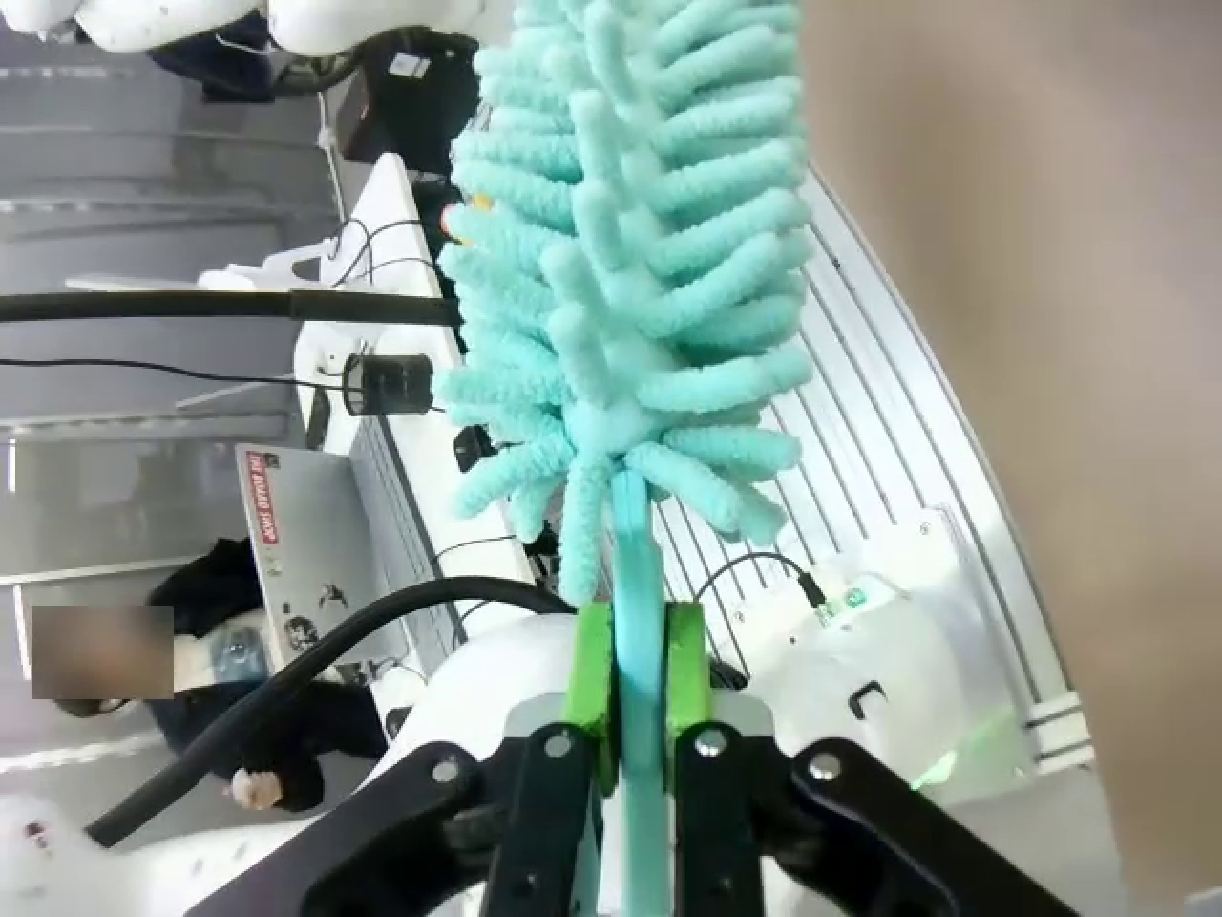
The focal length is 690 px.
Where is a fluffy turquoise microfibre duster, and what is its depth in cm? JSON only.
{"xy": [631, 285], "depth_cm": 11.2}
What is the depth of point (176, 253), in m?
3.048
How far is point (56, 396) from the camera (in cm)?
233.6
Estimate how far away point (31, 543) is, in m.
2.096
